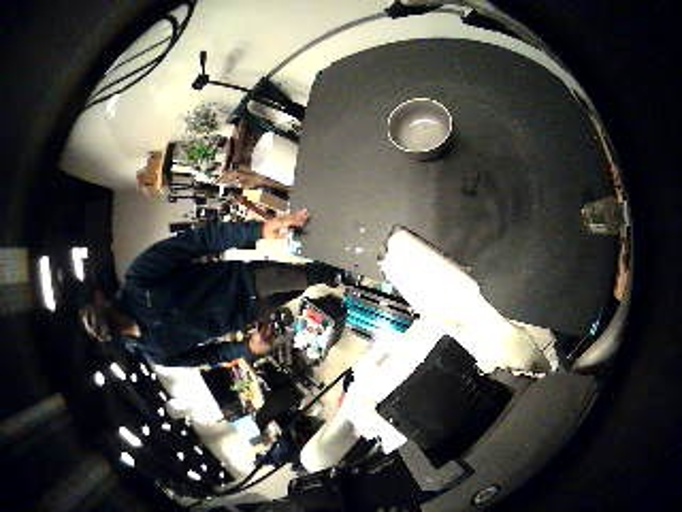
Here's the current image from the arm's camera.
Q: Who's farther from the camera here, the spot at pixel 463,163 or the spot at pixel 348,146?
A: The spot at pixel 348,146.
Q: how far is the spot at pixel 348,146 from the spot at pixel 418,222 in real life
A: 317 mm.
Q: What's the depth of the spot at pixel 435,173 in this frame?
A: 317 mm.
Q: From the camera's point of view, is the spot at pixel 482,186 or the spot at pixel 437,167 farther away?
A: The spot at pixel 437,167.
